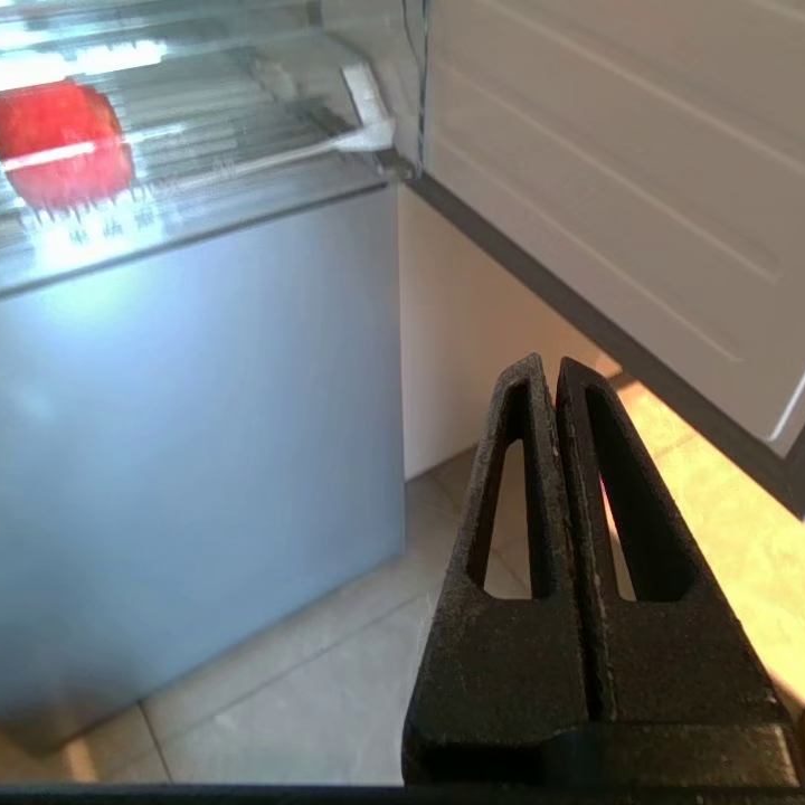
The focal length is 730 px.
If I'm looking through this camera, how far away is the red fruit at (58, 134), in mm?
Roughly 435 millimetres.
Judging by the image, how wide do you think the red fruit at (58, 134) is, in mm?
Roughly 71 millimetres.
